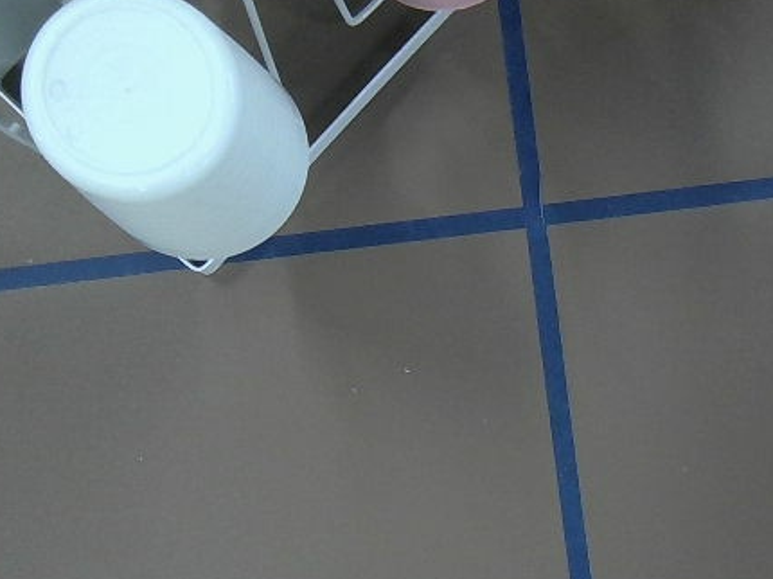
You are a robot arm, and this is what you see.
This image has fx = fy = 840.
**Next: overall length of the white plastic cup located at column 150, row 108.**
~3.6 inches

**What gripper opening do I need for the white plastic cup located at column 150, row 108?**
~2.3 inches

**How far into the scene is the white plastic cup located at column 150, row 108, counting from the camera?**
~8.7 inches

